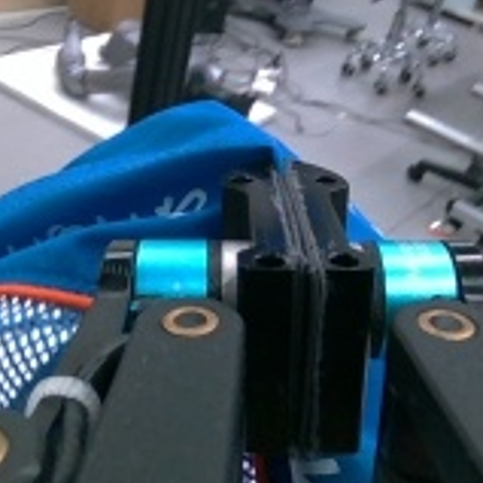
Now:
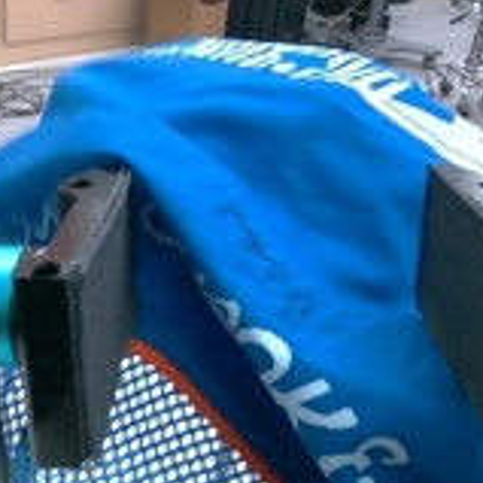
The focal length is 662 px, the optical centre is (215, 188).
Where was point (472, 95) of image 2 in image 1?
[390, 73]
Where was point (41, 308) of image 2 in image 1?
on the gripper
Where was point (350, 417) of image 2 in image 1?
out of view
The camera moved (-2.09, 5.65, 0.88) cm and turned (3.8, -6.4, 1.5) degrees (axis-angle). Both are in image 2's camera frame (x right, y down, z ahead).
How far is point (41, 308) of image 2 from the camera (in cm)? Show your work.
Match in image 1: it moves with the camera, so can't triangulate
Depth by eye ≈ 7.7 cm
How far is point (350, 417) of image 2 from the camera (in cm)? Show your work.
Match in image 1: out of view, so can't triangulate
Depth by eye ≈ 10.7 cm
